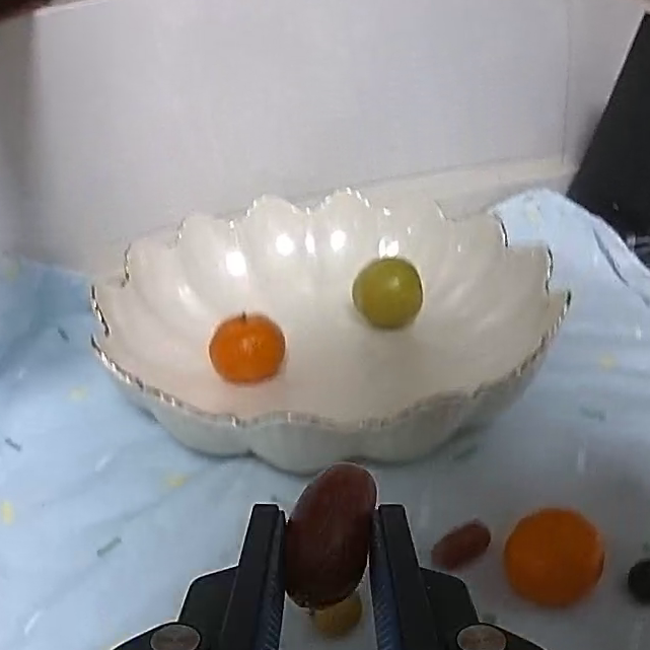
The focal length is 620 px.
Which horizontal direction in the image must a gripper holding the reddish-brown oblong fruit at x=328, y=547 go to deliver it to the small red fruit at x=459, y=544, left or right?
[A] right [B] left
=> A
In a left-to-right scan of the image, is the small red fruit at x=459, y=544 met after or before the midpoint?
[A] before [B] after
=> B
